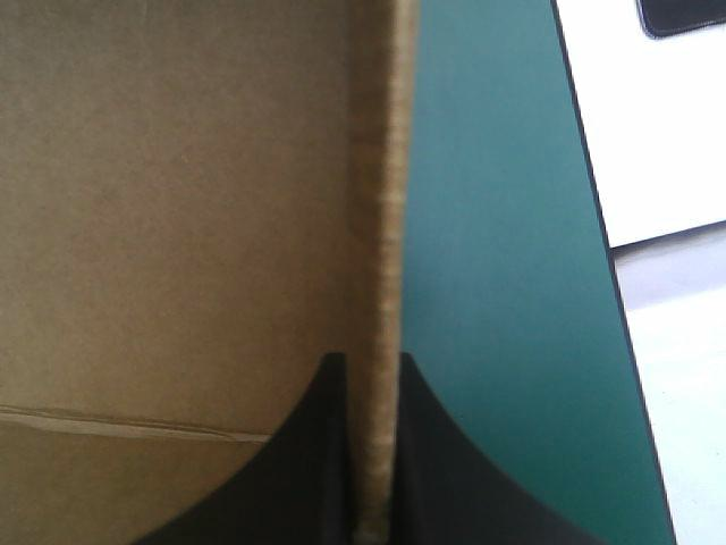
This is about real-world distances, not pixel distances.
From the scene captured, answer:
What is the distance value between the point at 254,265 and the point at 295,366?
0.112 ft

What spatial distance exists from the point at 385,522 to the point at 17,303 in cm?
13.1

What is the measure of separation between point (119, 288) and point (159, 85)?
5.9 cm

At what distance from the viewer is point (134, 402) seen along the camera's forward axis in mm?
171

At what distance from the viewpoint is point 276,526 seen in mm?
61

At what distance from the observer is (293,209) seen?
16.3cm

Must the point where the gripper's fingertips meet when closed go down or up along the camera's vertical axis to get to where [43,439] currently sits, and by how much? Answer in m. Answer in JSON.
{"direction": "down", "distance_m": 0.027}

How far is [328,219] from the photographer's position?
164mm

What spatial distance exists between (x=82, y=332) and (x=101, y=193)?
42 mm

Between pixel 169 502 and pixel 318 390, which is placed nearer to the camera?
pixel 318 390

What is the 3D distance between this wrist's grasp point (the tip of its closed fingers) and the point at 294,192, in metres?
0.065

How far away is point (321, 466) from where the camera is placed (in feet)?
0.251

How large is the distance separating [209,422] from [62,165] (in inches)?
3.41

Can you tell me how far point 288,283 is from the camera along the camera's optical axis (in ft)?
0.548

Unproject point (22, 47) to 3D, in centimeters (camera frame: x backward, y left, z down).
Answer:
(-15.3, 9.2, -5.4)

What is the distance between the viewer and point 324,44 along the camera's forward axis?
0.155 metres

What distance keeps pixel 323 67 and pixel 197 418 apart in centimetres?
11.1

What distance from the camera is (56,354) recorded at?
6.58 inches

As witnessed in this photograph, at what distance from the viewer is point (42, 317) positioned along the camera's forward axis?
16.5 centimetres

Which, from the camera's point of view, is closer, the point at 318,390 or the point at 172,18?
the point at 318,390

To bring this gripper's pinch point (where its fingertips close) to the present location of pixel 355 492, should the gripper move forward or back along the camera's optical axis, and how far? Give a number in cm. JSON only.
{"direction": "back", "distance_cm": 3.1}

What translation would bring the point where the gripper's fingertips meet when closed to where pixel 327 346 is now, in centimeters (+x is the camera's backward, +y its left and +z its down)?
(-4.9, 1.2, -0.1)

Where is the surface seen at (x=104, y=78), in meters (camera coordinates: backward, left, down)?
(-0.153, 0.069, -0.045)

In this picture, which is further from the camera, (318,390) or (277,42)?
(277,42)

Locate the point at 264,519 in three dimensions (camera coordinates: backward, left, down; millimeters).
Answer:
(-63, 11, 31)
